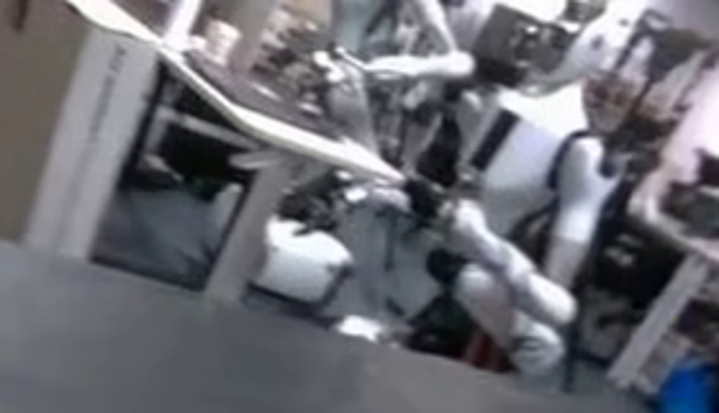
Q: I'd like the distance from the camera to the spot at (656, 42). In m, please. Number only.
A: 2.84
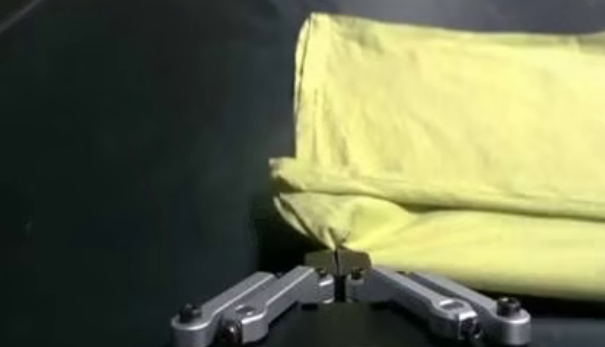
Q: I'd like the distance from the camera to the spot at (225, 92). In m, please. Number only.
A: 0.39
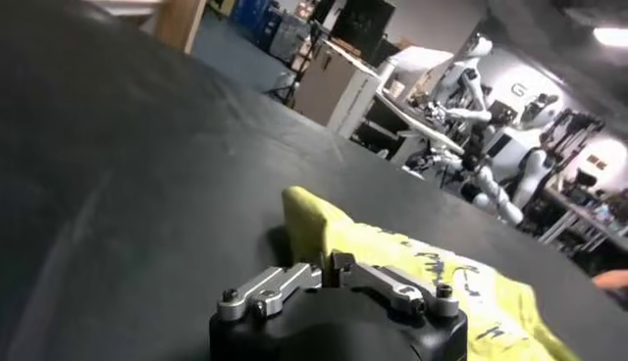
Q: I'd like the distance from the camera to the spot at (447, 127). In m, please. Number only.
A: 2.98
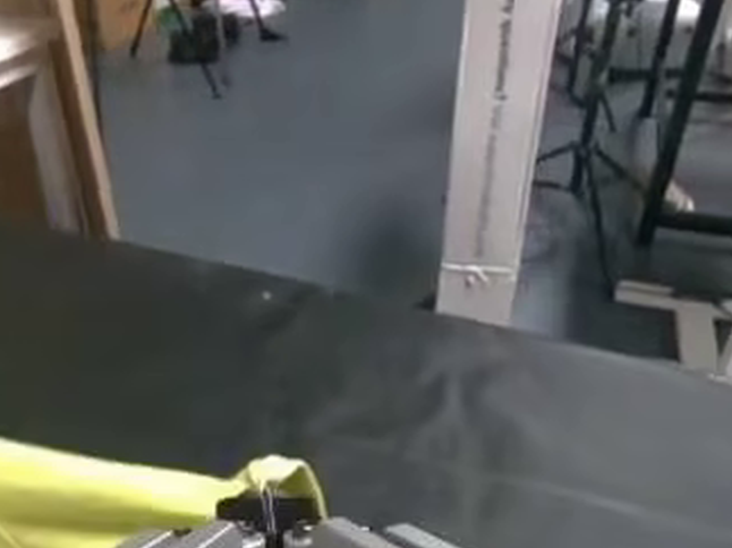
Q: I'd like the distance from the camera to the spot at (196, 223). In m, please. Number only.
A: 2.30
